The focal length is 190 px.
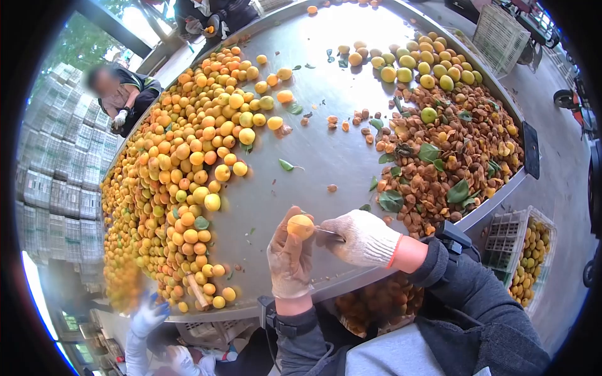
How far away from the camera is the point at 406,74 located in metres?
0.406

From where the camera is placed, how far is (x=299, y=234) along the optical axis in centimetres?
26.3

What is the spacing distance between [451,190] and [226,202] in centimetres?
56.4

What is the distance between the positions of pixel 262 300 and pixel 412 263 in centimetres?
26.8

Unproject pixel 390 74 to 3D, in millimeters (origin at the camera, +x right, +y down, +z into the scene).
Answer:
(232, -305, 408)

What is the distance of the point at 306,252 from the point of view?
1.031 feet

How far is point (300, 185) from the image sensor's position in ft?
1.503

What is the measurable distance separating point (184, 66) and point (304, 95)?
8.661ft

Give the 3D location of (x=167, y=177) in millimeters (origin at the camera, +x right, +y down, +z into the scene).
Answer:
(-425, -35, 506)

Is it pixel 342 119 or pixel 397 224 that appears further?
pixel 342 119

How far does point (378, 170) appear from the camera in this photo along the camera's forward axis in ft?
1.329

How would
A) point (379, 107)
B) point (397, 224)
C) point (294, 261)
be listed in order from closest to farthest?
1. point (294, 261)
2. point (397, 224)
3. point (379, 107)

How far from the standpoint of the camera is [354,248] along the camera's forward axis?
25.0 centimetres

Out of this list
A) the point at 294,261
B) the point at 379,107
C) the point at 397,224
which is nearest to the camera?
the point at 294,261

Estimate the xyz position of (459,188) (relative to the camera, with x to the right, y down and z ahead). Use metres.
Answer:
(0.336, -0.001, 0.309)

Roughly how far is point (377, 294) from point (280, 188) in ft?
1.432

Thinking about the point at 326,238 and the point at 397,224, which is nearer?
the point at 326,238

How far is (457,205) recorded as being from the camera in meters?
0.312

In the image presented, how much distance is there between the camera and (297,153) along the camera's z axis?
0.474 meters

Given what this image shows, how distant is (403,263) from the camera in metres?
0.226

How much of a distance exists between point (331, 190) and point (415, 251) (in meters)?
0.243

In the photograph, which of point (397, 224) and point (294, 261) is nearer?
point (294, 261)

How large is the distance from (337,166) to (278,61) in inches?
17.63
